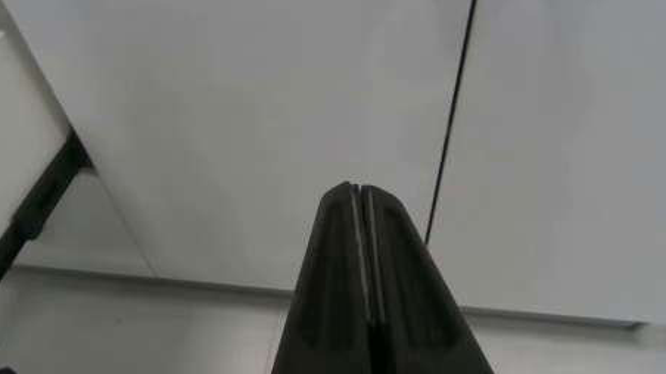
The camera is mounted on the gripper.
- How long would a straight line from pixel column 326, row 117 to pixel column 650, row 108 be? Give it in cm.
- 28.4 centimetres
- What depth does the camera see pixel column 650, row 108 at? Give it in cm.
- 42.0 centimetres
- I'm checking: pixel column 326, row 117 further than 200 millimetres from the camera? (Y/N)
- Y
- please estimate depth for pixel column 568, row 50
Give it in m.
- 0.392 metres
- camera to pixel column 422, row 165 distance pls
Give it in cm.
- 50.1 centimetres
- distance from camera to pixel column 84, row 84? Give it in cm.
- 46.8 centimetres
